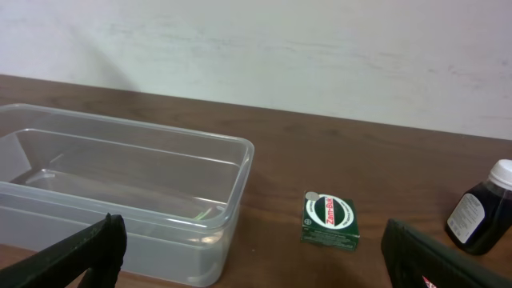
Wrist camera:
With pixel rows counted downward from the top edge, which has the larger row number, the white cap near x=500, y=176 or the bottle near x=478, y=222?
the bottle

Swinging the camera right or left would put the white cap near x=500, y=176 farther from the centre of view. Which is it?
left

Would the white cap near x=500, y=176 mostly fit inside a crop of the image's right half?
yes

